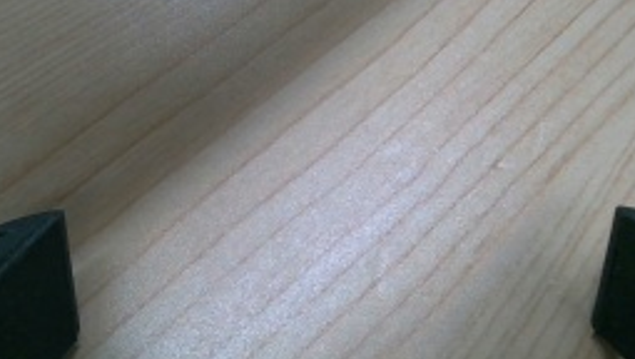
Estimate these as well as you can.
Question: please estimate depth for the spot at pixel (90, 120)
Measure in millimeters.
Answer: about 150 mm

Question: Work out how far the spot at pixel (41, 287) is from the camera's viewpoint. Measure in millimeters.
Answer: about 82 mm

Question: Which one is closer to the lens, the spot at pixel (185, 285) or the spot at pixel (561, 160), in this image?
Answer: the spot at pixel (185, 285)

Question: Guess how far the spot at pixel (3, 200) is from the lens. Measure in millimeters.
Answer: about 137 mm

